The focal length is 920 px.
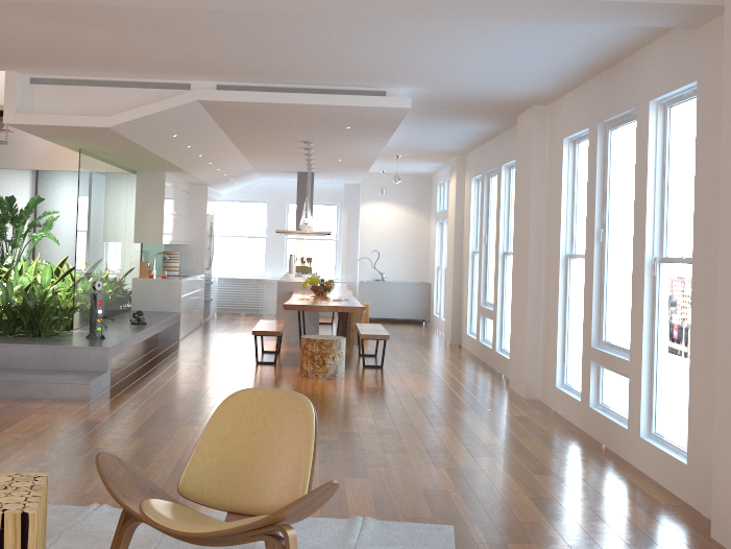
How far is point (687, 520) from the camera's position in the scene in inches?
192

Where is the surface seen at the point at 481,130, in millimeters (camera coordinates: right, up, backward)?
(1315, 1632, -10496)

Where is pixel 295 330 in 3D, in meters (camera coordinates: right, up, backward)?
(-0.97, -0.77, -12.82)

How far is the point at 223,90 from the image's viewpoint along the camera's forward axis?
7836 mm

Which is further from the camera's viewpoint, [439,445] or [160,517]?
[439,445]

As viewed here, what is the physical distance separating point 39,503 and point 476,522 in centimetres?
243

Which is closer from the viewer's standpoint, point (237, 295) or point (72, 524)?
point (72, 524)

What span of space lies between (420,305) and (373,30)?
37.0ft

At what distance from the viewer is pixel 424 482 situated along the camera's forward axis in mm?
5406

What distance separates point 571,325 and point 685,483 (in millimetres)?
2715

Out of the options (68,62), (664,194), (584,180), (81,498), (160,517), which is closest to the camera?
(160,517)

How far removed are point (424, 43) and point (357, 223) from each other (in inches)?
454

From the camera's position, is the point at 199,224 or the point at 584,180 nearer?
the point at 584,180

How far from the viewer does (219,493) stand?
3.69 meters

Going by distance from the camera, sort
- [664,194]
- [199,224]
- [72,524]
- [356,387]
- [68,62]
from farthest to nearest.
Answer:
1. [199,224]
2. [356,387]
3. [68,62]
4. [664,194]
5. [72,524]

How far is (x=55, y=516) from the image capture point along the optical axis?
4.44 m

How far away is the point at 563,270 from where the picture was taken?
26.2ft

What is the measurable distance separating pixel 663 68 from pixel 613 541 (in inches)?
113

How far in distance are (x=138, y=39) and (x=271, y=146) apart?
5.01 metres

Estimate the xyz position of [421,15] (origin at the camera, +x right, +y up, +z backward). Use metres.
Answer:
(0.31, 1.42, -5.03)

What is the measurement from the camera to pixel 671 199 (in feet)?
19.1

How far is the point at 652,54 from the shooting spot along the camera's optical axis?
5870 millimetres

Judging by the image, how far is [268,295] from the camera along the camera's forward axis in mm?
17648
